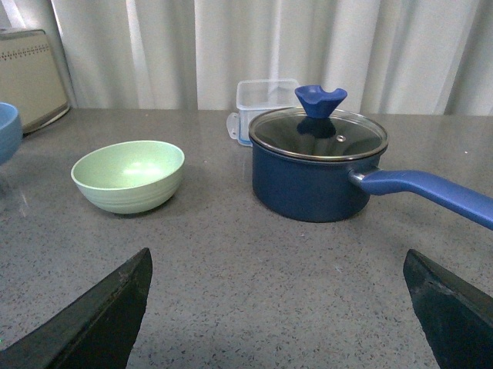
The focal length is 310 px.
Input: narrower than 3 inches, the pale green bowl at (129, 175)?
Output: nope
